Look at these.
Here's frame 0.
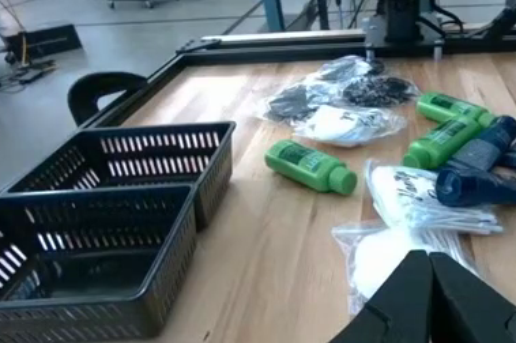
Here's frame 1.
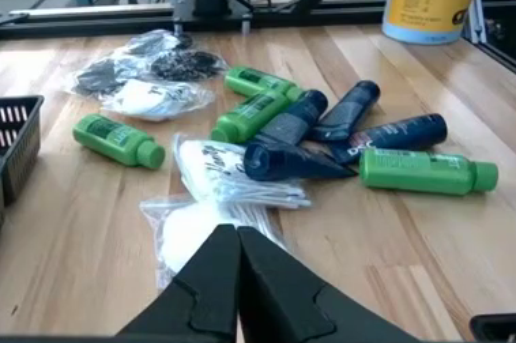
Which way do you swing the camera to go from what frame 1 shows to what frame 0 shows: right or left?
Left

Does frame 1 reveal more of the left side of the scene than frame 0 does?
No

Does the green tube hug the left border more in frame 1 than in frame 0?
Yes

